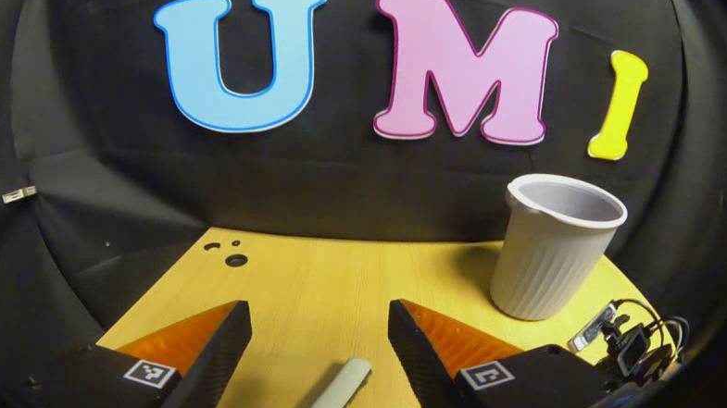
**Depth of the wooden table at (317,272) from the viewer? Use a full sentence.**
The wooden table at (317,272) sits 59.1 centimeters from the camera.

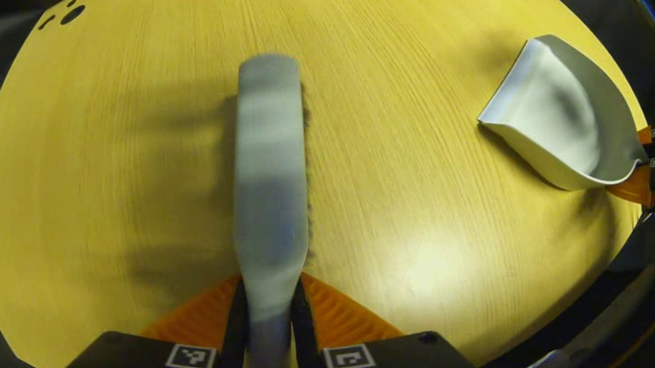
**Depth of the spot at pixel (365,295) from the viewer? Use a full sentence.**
The spot at pixel (365,295) sits 16.9 centimeters from the camera.

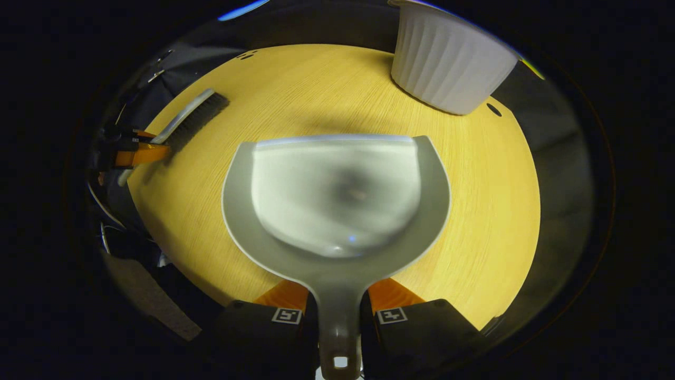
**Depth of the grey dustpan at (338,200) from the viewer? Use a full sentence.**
The grey dustpan at (338,200) sits 16.3 centimeters from the camera.

